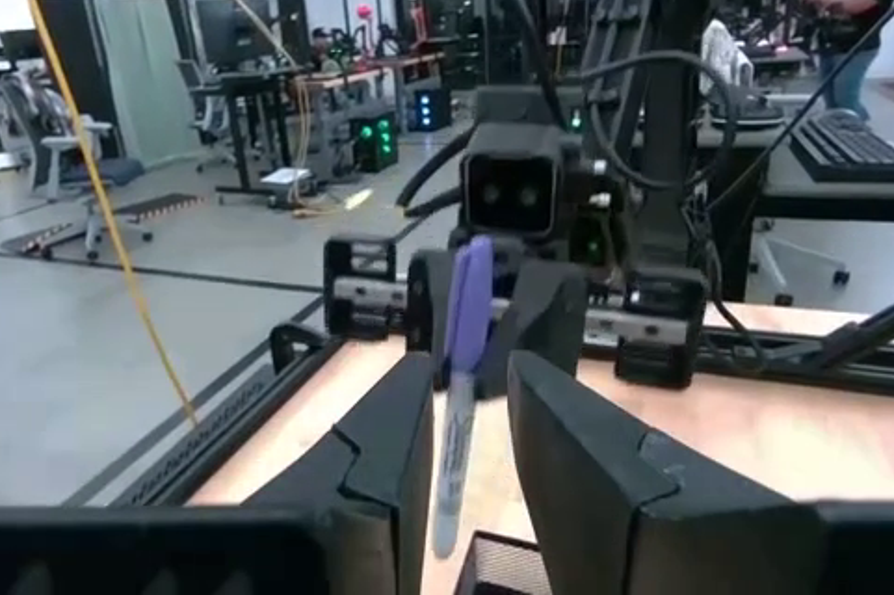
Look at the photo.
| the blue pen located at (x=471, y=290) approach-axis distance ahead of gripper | 4.4 inches |
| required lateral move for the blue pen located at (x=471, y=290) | Right |
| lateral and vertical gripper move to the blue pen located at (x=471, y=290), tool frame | 0.5 inches to the right, 1.2 inches down |
